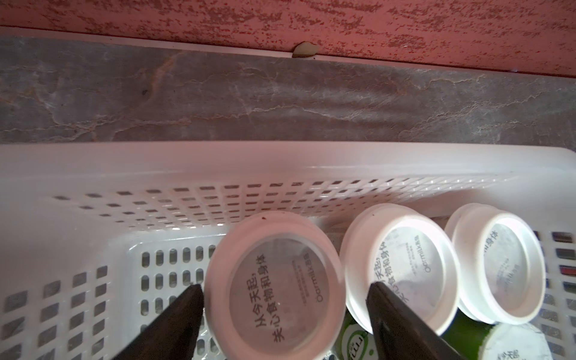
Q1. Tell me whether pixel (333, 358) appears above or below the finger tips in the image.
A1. below

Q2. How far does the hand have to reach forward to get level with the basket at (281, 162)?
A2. 13 mm

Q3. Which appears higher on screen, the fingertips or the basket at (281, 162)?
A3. the basket at (281, 162)

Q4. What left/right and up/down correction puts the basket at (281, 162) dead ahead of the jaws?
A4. left 2 mm / up 57 mm

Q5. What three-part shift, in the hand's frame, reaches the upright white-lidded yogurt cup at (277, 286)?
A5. left 4 mm / up 1 mm / forward 2 mm

